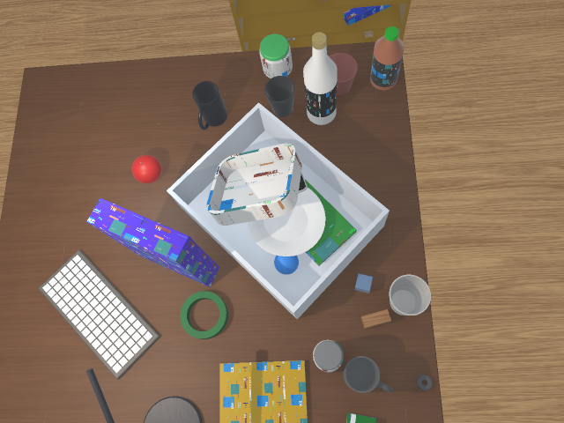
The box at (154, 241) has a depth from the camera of 95.3 centimetres.
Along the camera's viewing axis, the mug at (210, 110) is 125.8 centimetres out.
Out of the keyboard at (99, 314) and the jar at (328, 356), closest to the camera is the jar.
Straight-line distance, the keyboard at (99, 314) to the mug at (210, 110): 55.3 centimetres.
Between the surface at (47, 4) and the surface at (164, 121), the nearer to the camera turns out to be the surface at (164, 121).
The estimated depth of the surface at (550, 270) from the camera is 192.3 centimetres.
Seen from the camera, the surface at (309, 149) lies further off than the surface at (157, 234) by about 20.3 centimetres.
